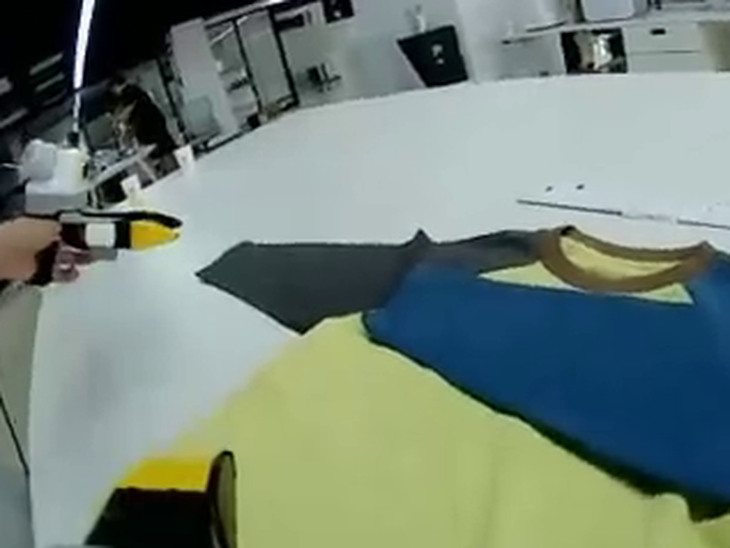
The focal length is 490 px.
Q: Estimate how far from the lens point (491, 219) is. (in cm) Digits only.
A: 46.6
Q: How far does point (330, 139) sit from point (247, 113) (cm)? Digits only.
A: 536.0
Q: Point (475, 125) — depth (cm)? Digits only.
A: 81.3
